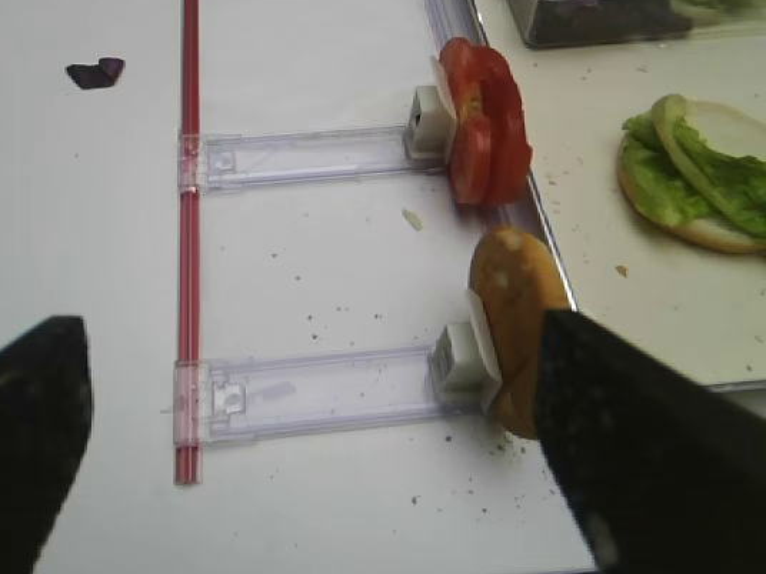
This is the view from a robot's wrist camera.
**Determine whether the tray at <688, 303> is positioned to the right of the gripper in the frame.**
Yes.

**From the camera, how far is the tray at <688, 303>? Use metres.**
0.350 meters.

